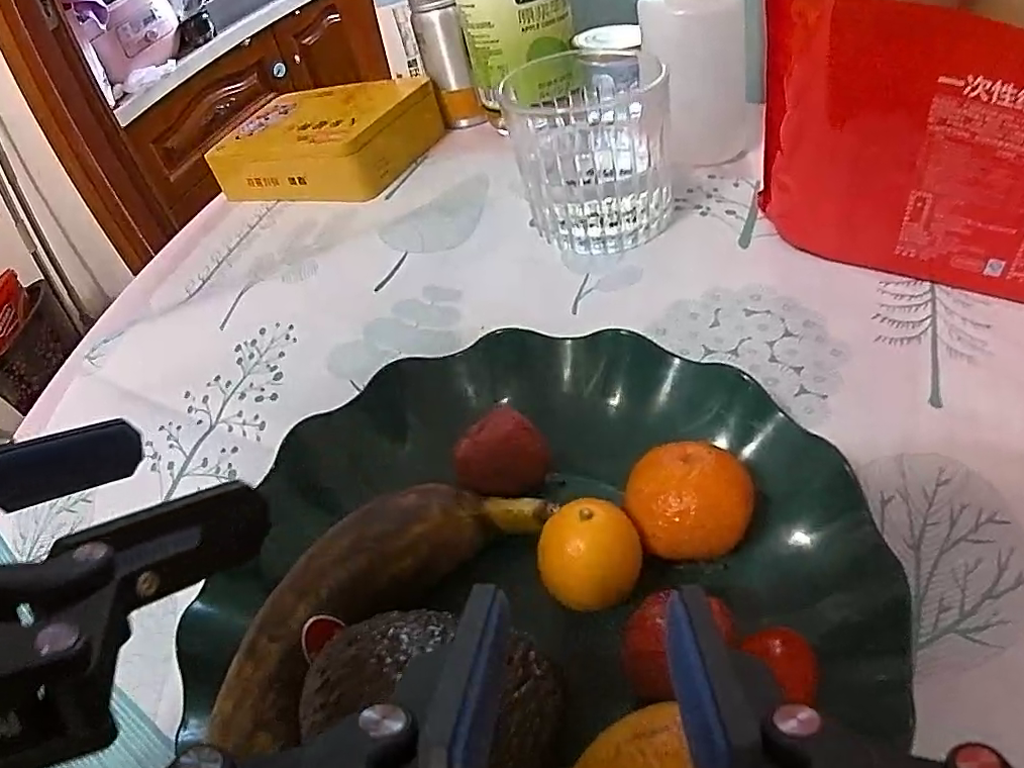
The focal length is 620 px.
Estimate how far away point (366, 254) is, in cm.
33.9
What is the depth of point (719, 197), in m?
0.33
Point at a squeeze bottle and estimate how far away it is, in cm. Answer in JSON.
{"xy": [693, 26], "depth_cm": 27.7}
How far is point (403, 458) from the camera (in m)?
0.23
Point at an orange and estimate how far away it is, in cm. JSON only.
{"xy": [687, 496], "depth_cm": 18.0}
